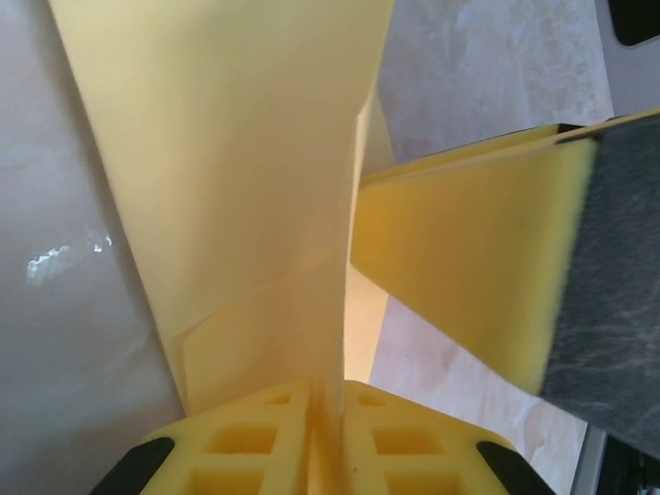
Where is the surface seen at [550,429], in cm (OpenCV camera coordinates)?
(13.0, 10.2, 23.0)

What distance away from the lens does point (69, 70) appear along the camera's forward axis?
0.07 metres

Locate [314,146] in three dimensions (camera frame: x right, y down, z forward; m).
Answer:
(-0.003, -0.028, 0.110)

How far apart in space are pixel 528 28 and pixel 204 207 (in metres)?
0.25

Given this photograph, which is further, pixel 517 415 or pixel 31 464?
pixel 517 415

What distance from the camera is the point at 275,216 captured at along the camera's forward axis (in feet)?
0.33

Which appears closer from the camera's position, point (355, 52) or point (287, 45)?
point (287, 45)

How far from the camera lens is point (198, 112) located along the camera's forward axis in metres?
0.09

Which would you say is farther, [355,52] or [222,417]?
[355,52]

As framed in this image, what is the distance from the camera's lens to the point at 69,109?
0.07 m

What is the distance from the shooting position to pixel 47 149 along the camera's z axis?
69 mm

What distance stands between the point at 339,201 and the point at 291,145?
0.02m

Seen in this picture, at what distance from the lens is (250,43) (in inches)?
3.80

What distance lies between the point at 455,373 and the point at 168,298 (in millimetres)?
120

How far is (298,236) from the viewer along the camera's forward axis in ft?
0.34

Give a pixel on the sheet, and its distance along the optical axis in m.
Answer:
(237, 155), 0.093 m

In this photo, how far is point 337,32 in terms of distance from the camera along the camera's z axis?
12.1cm
